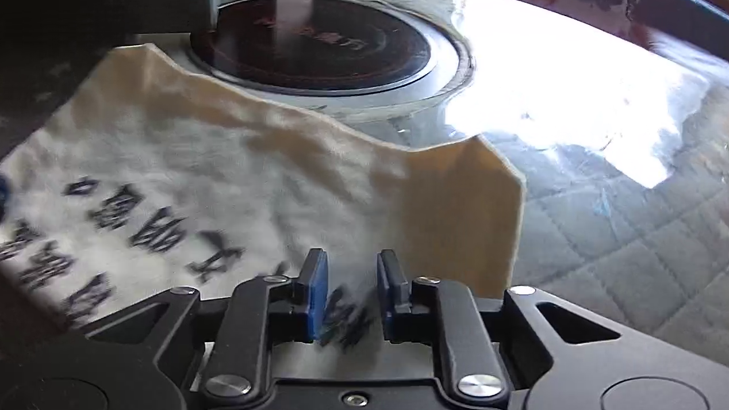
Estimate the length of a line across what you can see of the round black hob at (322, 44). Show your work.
Real size: about 21.9 cm
Edge pixels: (190, 40), (430, 49)
Size in pixels = sqrt((430 - 190)^2 + (49 - 40)^2) = 240 px
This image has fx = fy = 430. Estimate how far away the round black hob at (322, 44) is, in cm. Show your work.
Depth = focal length * real size / size in pixels = 430 * 21.9 / 240 = 39.2 cm
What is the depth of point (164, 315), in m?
0.074
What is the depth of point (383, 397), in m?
0.053
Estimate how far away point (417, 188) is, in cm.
19.5
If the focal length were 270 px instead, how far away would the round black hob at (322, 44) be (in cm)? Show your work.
Depth = focal length * real size / size in pixels = 270 * 21.9 / 240 = 24.6 cm
